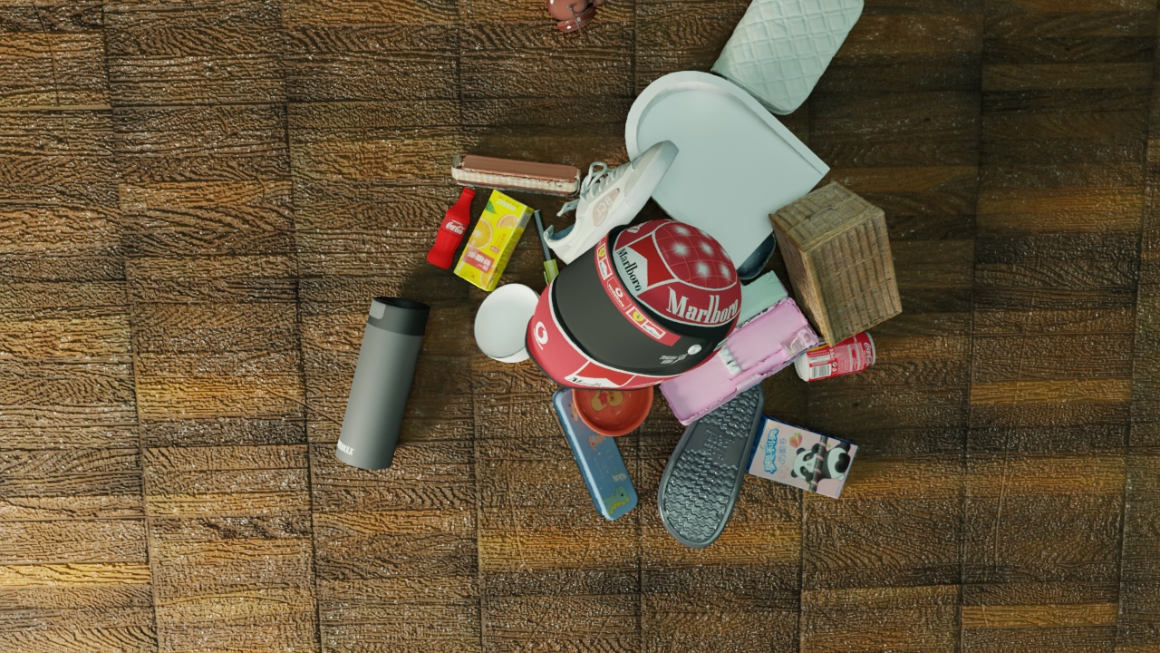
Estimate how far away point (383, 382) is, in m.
1.161
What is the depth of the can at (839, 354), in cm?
121.6
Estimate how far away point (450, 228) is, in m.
1.181
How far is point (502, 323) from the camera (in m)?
1.161
